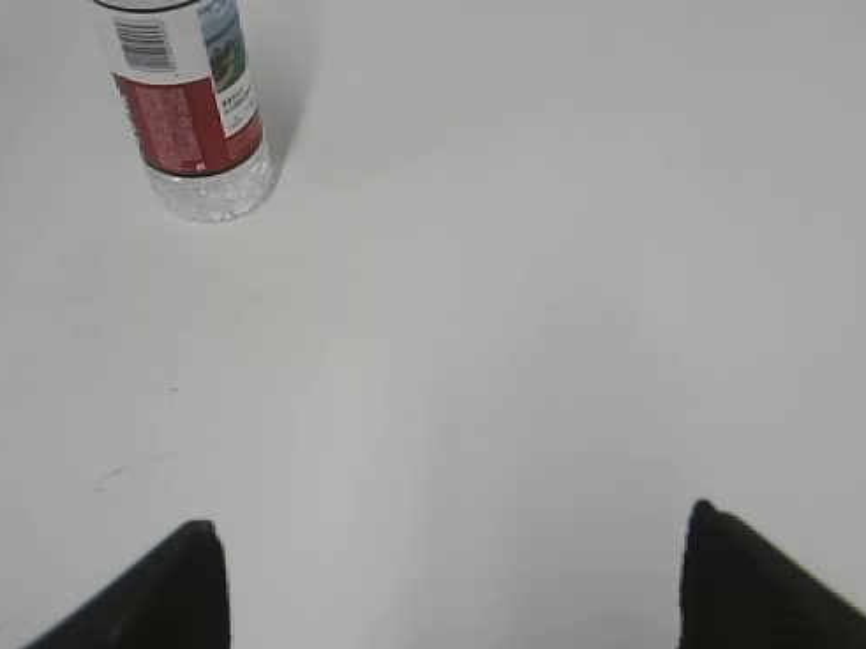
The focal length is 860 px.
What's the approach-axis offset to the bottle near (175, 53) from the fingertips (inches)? 12.2
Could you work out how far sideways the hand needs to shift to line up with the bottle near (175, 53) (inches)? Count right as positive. -4.6
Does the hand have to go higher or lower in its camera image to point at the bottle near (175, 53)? up
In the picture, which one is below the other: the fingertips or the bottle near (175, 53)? the fingertips
